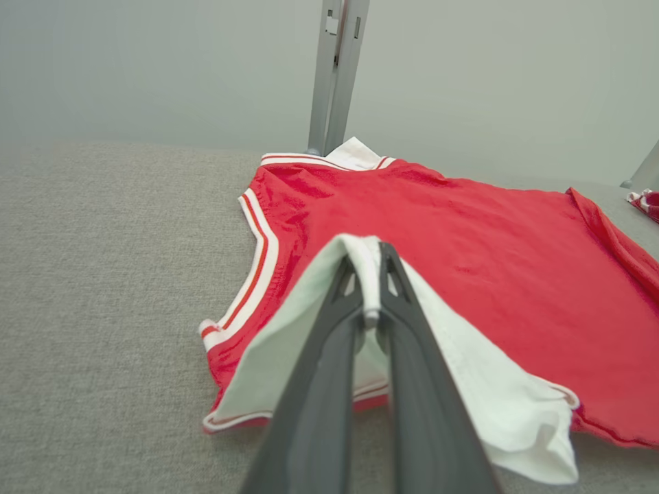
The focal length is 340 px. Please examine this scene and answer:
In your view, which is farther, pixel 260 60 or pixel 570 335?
pixel 260 60

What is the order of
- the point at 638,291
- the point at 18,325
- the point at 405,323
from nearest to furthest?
the point at 405,323
the point at 18,325
the point at 638,291

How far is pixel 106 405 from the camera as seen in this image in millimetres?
168

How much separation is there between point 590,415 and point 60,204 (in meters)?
0.40

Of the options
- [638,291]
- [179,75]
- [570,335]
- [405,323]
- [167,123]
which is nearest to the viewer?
[405,323]

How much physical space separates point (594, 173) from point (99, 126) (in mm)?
1249

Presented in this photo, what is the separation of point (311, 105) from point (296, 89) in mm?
41

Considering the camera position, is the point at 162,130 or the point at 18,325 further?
the point at 162,130

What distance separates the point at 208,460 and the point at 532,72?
88.2 cm

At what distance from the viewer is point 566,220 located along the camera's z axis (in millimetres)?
362

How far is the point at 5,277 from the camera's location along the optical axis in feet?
0.70

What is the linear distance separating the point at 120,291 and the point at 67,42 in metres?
0.57

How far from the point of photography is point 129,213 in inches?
10.78

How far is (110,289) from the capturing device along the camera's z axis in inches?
8.50

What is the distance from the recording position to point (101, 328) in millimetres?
196

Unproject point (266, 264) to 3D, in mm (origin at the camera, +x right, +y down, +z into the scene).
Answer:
(-42, 12, 236)

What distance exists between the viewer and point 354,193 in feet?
1.05

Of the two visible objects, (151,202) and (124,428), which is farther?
(151,202)

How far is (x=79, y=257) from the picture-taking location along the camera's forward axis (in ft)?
0.76

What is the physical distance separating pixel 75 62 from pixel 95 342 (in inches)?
23.43

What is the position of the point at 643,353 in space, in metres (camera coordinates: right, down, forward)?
(0.238, 0.081, 0.229)

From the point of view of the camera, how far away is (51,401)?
16.6 cm

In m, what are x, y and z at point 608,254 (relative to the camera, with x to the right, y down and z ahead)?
(0.294, 0.008, 0.323)
